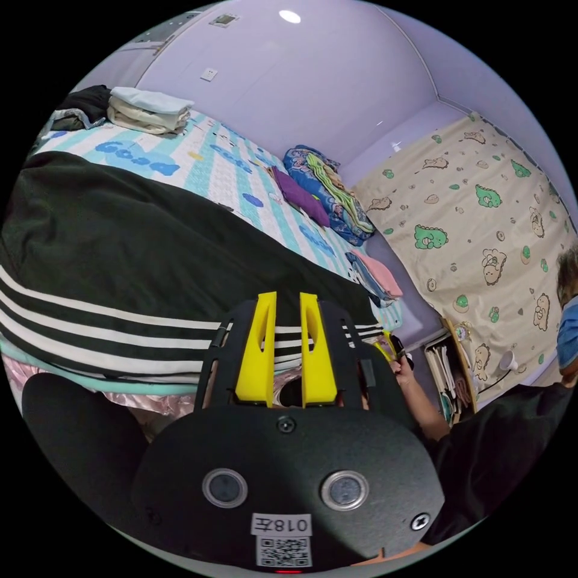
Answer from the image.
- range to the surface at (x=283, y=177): 45.9 inches
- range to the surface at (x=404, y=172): 60.0 inches
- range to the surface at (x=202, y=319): 10.5 inches
